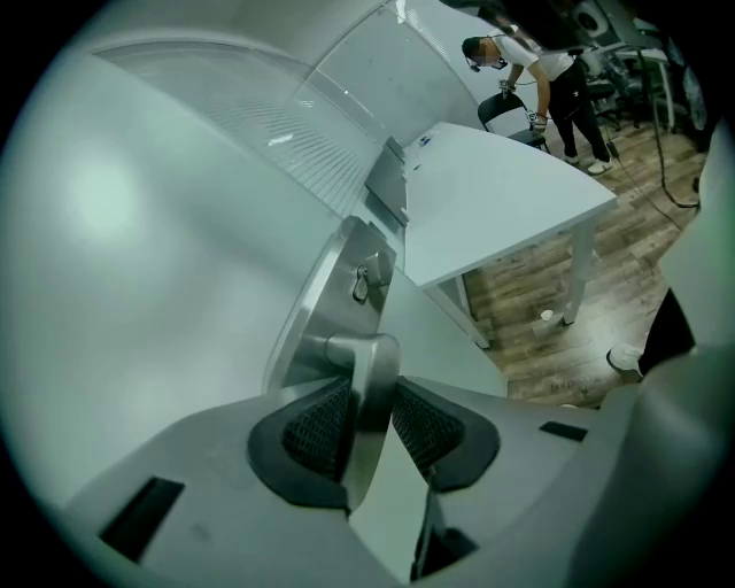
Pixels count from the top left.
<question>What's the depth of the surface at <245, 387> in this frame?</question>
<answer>~192 millimeters</answer>
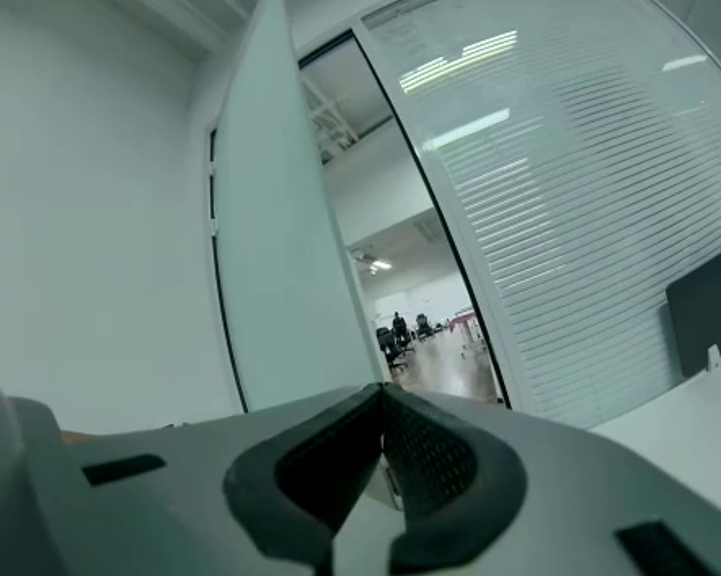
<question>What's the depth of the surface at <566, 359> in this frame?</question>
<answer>~462 millimeters</answer>
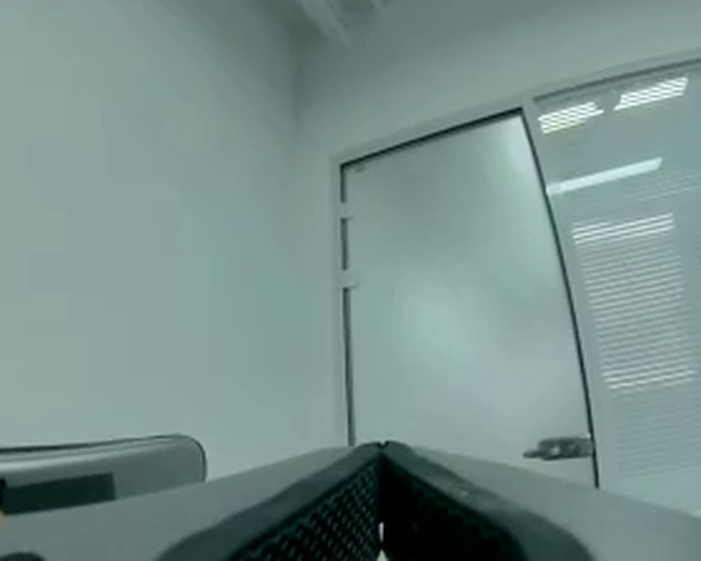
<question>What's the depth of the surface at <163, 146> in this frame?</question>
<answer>~1258 millimeters</answer>
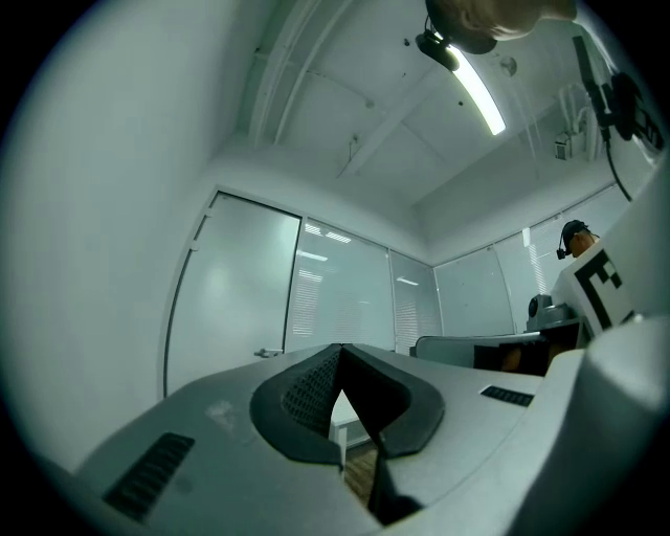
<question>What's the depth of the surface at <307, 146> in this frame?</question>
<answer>~1985 millimeters</answer>
